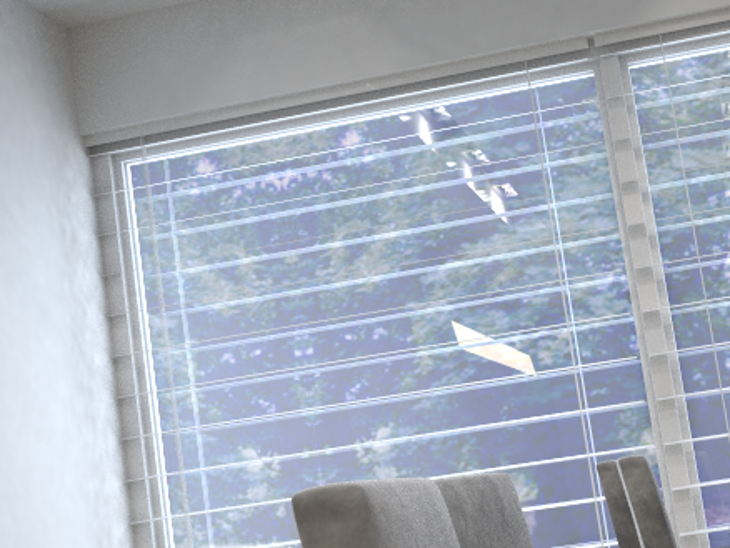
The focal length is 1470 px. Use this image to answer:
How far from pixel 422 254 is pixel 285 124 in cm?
65

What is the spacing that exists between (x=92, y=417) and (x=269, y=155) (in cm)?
107

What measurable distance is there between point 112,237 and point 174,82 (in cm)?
57

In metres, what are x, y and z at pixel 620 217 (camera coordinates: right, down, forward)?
(0.83, -0.18, 4.72)

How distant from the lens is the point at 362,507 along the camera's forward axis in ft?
2.61

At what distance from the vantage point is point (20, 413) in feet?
14.2

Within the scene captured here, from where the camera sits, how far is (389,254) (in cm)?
493

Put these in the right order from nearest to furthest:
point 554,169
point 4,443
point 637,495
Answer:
point 637,495 → point 4,443 → point 554,169

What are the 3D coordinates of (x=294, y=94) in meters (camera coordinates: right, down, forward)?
(-0.24, -0.60, 4.95)

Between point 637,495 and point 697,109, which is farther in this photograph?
point 697,109

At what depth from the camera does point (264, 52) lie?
495 centimetres

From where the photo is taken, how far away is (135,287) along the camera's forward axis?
5.10 m

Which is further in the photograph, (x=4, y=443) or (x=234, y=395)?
(x=234, y=395)

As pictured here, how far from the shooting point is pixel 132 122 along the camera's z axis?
503cm

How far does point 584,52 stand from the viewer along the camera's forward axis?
477 cm

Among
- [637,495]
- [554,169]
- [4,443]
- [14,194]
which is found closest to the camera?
[637,495]

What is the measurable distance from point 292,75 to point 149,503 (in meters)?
1.51

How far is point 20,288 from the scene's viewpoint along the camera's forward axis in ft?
14.6

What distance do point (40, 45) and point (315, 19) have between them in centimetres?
91

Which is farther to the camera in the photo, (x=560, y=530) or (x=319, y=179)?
(x=319, y=179)

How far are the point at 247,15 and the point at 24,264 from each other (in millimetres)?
1151

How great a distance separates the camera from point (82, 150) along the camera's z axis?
16.7 feet

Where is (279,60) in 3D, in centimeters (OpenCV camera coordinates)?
(-28, -71, 493)
